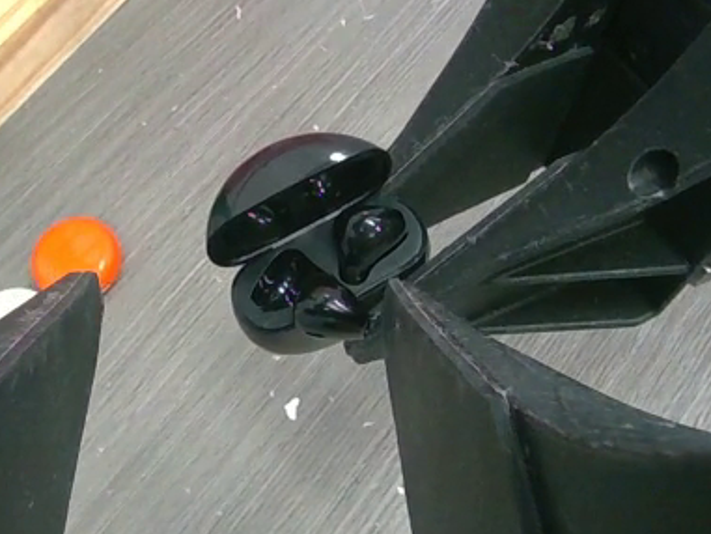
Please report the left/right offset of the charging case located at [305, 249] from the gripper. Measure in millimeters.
15 millimeters to the right
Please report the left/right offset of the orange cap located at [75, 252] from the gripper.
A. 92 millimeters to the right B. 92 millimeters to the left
B. 92 millimeters to the left
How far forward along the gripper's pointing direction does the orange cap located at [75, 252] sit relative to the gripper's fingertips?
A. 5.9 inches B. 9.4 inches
A. 5.9 inches
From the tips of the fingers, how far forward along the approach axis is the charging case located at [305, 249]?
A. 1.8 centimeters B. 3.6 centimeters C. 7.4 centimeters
A. 1.8 centimeters
